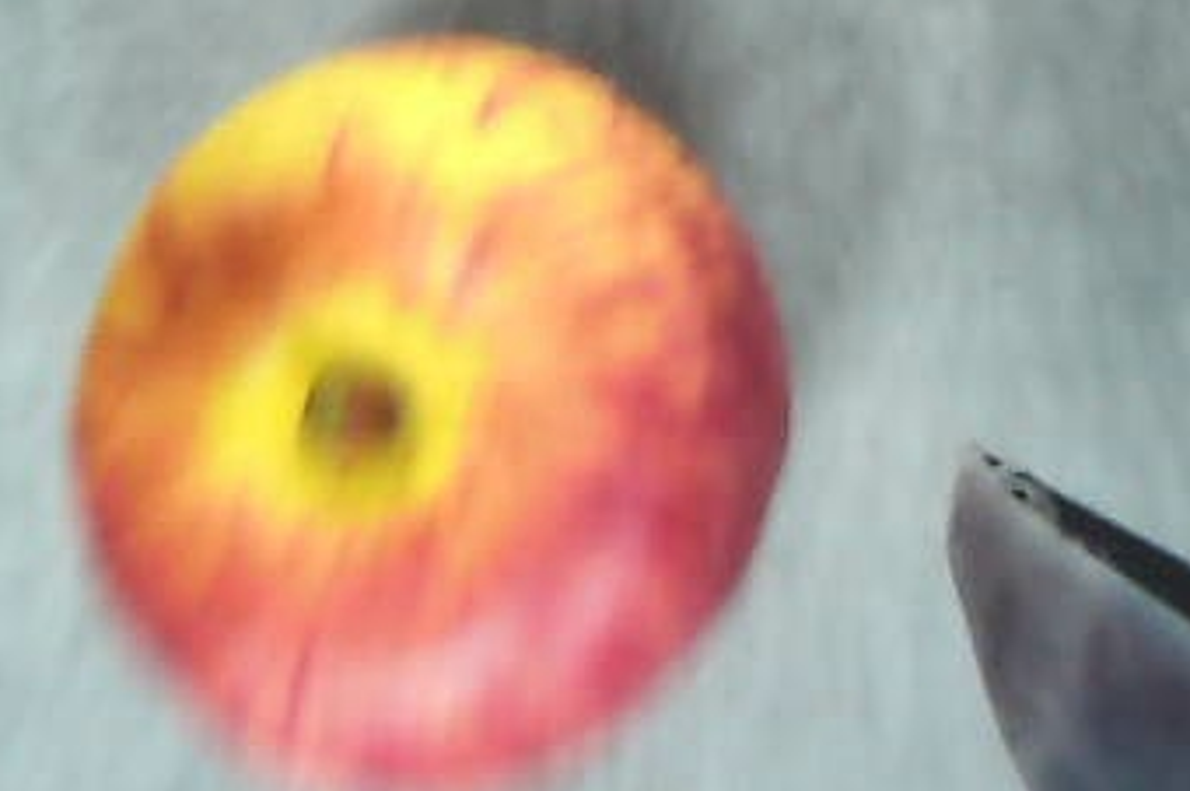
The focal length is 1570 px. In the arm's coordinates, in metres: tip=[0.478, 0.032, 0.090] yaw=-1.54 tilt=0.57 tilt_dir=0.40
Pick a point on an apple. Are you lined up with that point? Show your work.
Apple: at (435, 404)
Going straight down, the gripper lands at: (460, 482)
Gap right in the picture ≈ -0.003 m
Gap up in the picture ≈ 0.007 m
Picture right, in the arm's axes = (cos(yaw), sin(yaw)) = (cos(-1.54), sin(-1.54)) = (0.031, -1.000)
Picture up, in the arm's axes = (-sin(yaw), cos(yaw)) = (1.000, 0.031)
Move = gap right · picture right + gap up · picture up = -0.003 · (0.031, -1.000) + 0.007 · (1.000, 0.031) = (0.007, 0.003) m
Goal = tip + move = (0.478, 0.032) + (0.007, 0.003) = (0.485, 0.035) m
Length of the move = √(0.007² + 0.003²) = 0.008 m
Lined up (within 0.02 m)? 0.008 < 0.02, so yes
